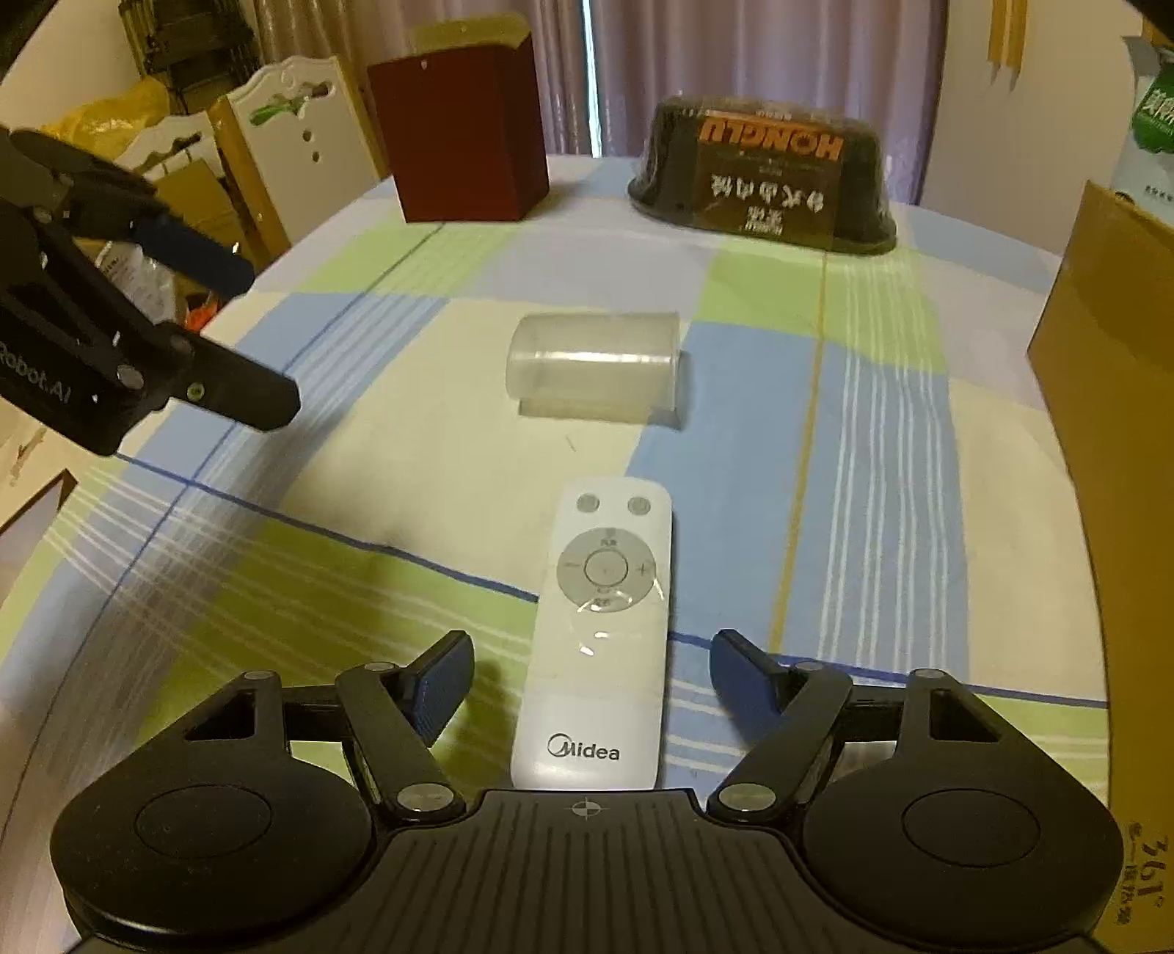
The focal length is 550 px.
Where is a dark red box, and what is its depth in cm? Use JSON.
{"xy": [458, 114], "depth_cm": 30.0}
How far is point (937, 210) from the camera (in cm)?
86.0
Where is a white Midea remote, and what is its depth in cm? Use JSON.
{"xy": [593, 700], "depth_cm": 14.8}
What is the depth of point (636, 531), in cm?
18.1
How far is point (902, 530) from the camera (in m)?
0.187
